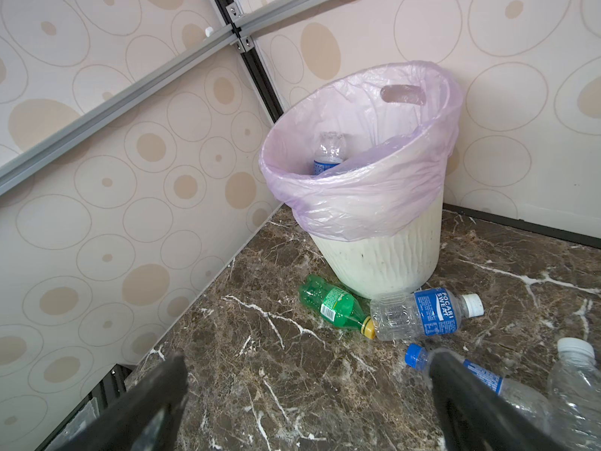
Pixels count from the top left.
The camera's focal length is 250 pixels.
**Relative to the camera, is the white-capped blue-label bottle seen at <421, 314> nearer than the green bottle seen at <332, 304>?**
yes

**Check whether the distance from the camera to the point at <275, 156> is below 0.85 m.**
yes

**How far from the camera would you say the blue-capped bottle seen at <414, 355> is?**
36.1 cm

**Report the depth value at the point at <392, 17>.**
40.0 cm

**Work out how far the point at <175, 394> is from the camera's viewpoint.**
9.0 cm

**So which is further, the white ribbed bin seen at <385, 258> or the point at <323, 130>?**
the point at <323, 130>

